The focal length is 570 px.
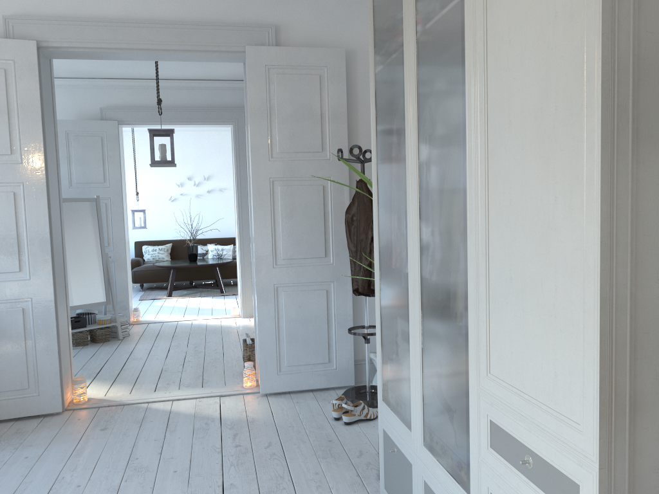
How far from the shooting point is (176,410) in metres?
3.70

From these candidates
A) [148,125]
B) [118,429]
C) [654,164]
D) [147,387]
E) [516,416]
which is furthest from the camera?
[148,125]

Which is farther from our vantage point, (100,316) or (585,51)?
(100,316)

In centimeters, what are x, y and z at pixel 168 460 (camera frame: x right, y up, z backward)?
(-83, -104, -294)

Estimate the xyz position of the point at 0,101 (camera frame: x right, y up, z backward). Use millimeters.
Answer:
(-1980, 938, -3439)

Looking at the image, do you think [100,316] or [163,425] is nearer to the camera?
[163,425]

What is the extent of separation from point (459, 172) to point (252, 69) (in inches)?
59.5

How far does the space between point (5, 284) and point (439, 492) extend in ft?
9.70

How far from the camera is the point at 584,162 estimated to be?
1.02m

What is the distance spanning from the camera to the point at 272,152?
3813 millimetres

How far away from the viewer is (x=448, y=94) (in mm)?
3950

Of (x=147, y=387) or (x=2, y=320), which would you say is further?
(x=147, y=387)

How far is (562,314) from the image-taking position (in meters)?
1.11

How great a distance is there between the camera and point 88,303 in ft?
18.9

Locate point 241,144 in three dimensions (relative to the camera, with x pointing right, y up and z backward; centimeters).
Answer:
(-104, 134, -676)

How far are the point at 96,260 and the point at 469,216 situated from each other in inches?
204

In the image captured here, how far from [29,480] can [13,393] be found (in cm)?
99

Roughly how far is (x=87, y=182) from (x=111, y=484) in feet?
14.7

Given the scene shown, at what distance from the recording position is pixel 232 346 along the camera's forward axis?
5446 millimetres

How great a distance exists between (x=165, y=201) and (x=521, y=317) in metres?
9.93

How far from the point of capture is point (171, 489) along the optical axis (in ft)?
8.60

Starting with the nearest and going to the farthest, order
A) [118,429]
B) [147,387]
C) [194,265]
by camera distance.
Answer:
[118,429], [147,387], [194,265]

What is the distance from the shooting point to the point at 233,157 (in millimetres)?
7052
